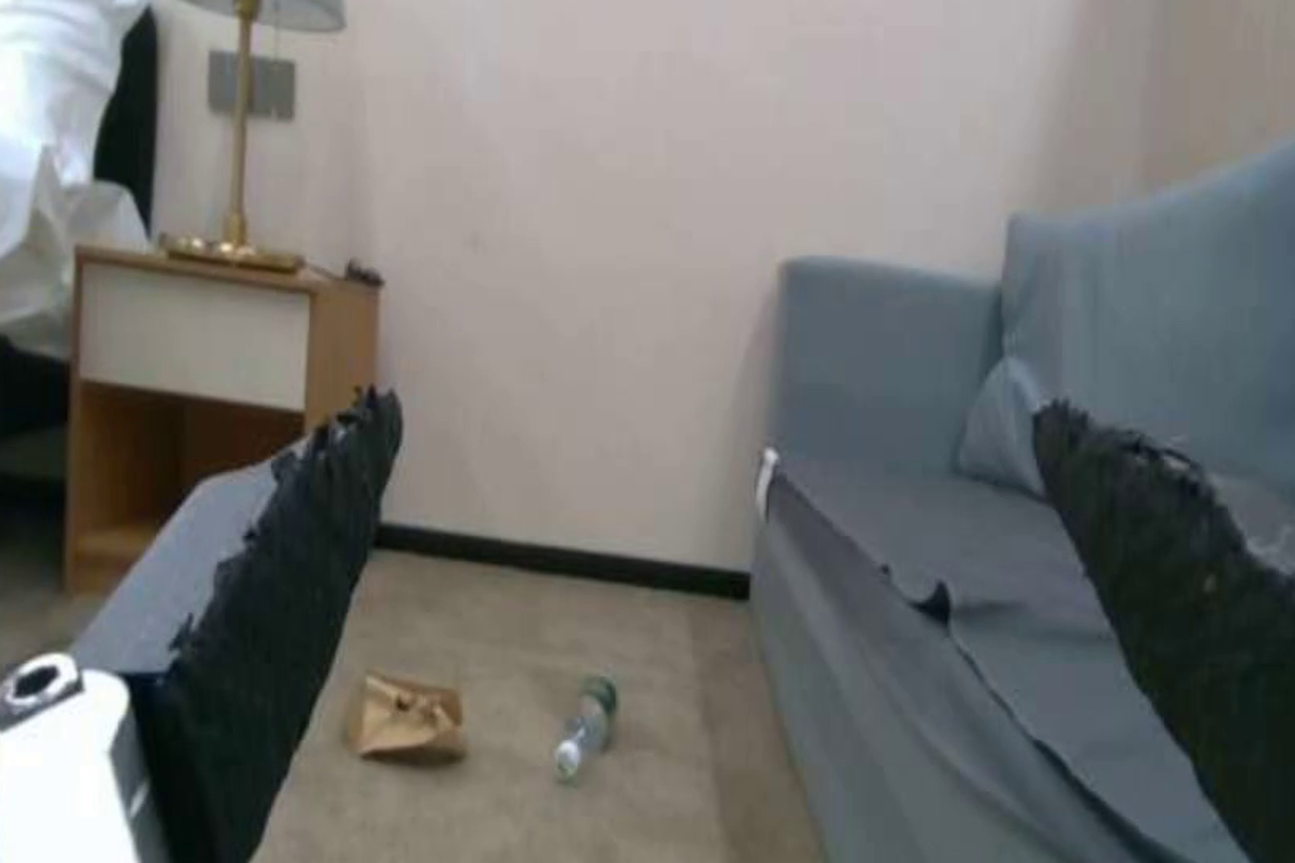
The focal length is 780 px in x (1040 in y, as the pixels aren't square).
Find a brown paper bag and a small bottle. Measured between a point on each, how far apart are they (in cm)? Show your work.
Brown paper bag: at (409, 715), depth ≈ 100.2 cm
Small bottle: at (586, 726), depth ≈ 106.9 cm
Gap in the image plane ≈ 22.6 cm
Depth gap = 106.9 - 100.2 = 6.7 cm
Total distance = sqrt(gap in the image plane^2 + depth gap^2) = sqrt(22.6^2 + 6.7^2) = 23.6 cm
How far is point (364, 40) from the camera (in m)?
1.60
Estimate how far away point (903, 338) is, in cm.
151.9
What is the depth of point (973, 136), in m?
1.65
